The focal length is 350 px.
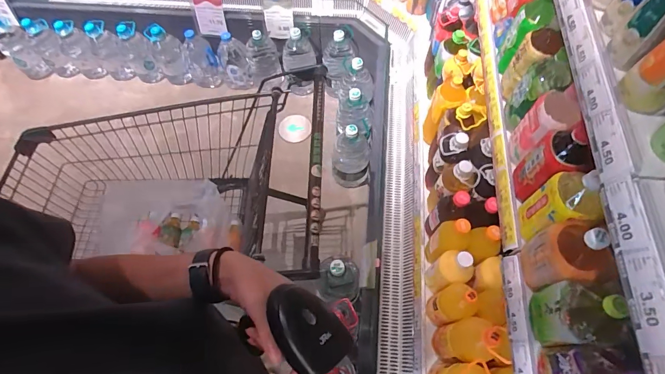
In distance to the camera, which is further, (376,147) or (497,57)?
(376,147)

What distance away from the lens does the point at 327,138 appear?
1.82 meters

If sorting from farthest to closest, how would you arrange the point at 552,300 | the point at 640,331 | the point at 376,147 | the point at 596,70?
the point at 376,147
the point at 552,300
the point at 596,70
the point at 640,331

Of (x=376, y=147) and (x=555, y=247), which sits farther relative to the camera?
(x=376, y=147)

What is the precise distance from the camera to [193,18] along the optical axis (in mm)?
1652

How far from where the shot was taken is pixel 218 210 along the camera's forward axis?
100.7 centimetres

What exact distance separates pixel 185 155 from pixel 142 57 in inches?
40.91

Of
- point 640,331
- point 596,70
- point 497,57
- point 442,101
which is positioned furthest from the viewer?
point 442,101

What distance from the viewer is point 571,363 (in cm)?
53.9

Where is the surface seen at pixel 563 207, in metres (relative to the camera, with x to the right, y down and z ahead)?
(0.397, 0.036, 0.609)

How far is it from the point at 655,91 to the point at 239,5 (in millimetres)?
1668

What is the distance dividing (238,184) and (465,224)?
74.4 cm

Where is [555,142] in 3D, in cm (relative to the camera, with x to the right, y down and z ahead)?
(40.9, -8.2, 64.9)

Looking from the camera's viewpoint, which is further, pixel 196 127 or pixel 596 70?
pixel 196 127

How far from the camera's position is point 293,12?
169.3cm

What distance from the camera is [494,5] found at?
98.7 centimetres

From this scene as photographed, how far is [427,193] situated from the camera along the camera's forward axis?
1.22 metres

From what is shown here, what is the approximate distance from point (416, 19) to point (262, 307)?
1.55 m

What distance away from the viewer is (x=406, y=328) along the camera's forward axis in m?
1.13

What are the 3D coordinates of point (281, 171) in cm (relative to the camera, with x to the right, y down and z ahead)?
(-23.4, -7.1, 163.6)

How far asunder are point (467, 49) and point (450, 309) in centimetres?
82.3

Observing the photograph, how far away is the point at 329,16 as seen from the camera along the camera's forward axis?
1.70 m

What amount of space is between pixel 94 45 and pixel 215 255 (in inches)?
74.04
